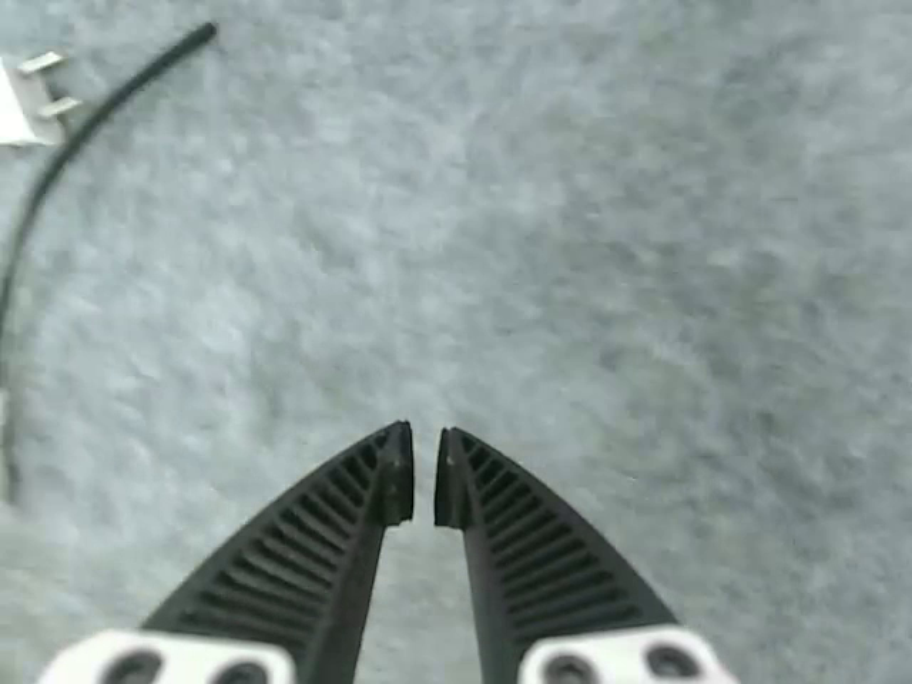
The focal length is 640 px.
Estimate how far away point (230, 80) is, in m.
0.195
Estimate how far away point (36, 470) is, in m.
0.208
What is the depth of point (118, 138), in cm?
19.9
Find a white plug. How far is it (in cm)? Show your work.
Position in the image: (30, 114)
Edge pixels: (40, 56), (40, 144)
Size in pixels = 144 - 56 = 88 px
Actual size ~ 2.8 cm
Depth = focal length * actual size / size in pixels = 640 * 2.8 / 88 = 20.4 cm
